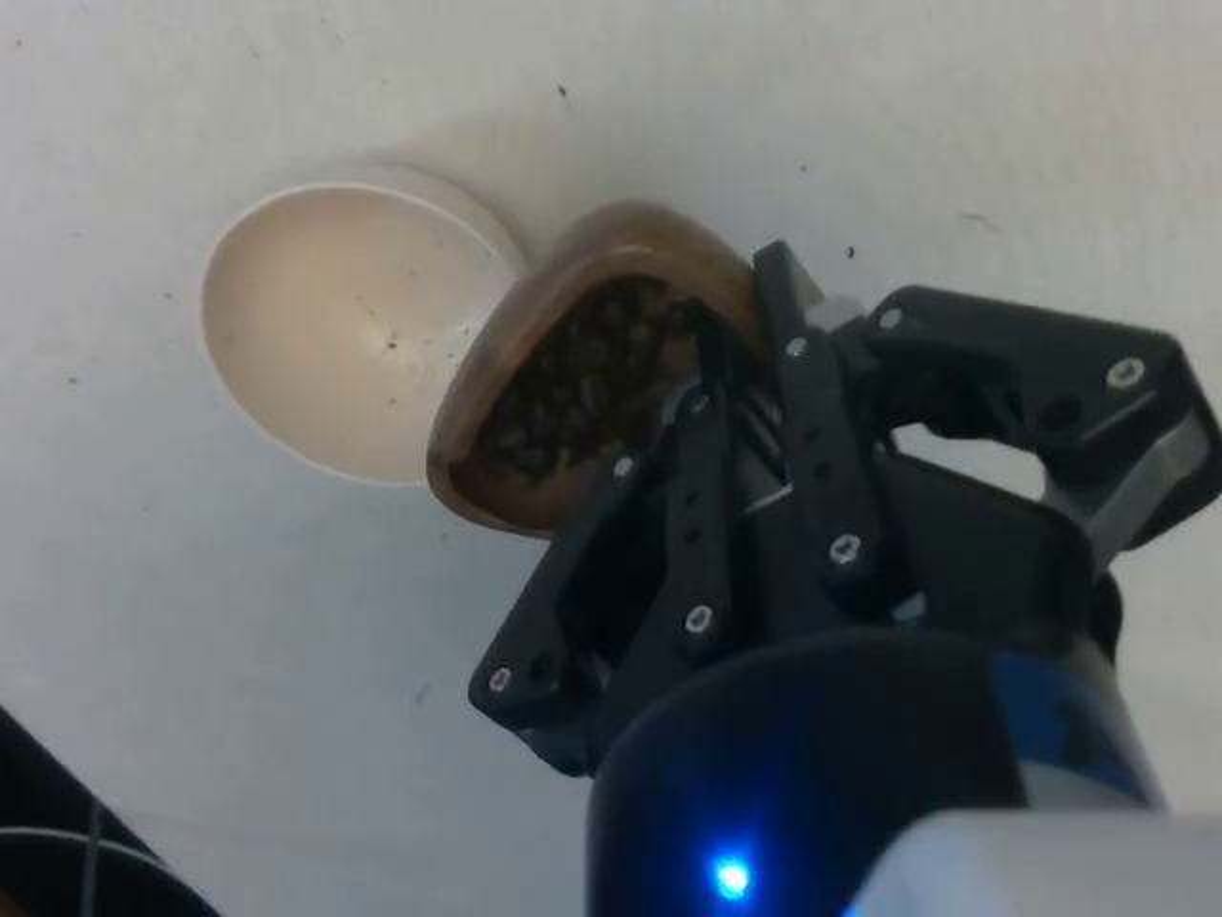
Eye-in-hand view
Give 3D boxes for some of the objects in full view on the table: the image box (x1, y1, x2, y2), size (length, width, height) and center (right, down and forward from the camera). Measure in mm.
white bowl: [202, 166, 525, 483], [117, 89, 56], [-87, -58, 408] mm

